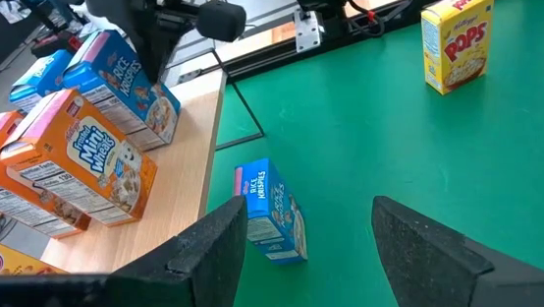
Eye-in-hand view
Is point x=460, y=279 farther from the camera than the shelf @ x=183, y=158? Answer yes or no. no
